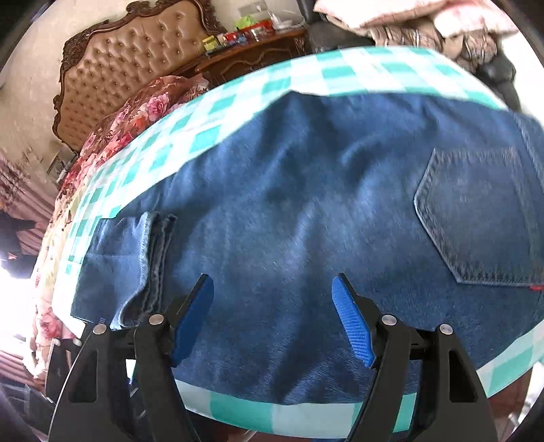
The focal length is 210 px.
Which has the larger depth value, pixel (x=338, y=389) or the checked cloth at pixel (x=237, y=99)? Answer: The checked cloth at pixel (x=237, y=99).
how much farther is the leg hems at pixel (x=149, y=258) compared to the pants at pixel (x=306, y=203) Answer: About 30 mm.
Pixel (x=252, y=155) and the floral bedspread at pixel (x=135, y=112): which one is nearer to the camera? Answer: Pixel (x=252, y=155).
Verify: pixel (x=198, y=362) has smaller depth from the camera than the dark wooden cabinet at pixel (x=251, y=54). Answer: Yes.
